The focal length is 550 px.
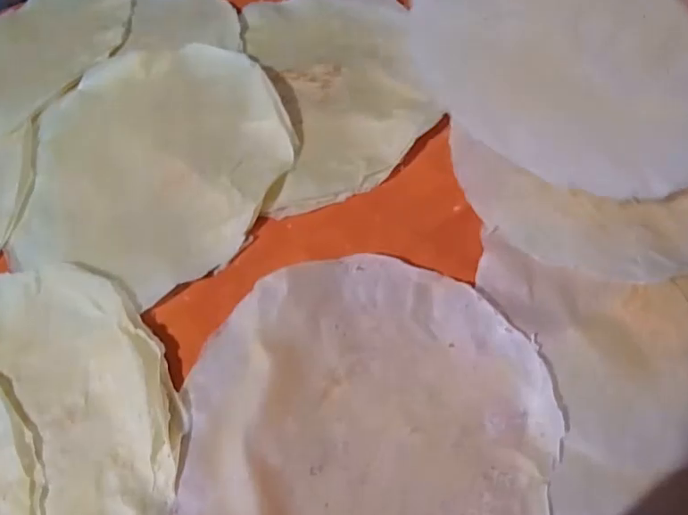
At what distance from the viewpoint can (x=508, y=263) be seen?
20.85 inches

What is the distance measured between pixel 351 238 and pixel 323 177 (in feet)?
0.249

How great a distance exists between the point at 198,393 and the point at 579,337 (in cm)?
36.8

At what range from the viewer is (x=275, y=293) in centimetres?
50.4

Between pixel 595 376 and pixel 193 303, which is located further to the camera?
pixel 193 303

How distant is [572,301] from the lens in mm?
503

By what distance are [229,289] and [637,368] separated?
41.3 cm

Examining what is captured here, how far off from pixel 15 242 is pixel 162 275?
8.56 inches

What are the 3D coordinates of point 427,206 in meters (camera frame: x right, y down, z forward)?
(0.088, -0.055, 0.574)

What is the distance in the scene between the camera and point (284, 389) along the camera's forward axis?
0.478m

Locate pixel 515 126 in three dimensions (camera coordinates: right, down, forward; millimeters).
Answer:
(155, -122, 477)

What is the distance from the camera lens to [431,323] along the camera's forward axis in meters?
0.511

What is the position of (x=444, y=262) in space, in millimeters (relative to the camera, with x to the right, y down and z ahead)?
(99, 4, 537)

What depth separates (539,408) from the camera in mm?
455

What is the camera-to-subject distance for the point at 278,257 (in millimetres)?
564

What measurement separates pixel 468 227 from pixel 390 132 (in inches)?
5.54

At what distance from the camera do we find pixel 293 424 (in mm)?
470

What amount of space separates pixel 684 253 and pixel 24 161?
0.810 metres

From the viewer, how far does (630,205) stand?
0.551 m
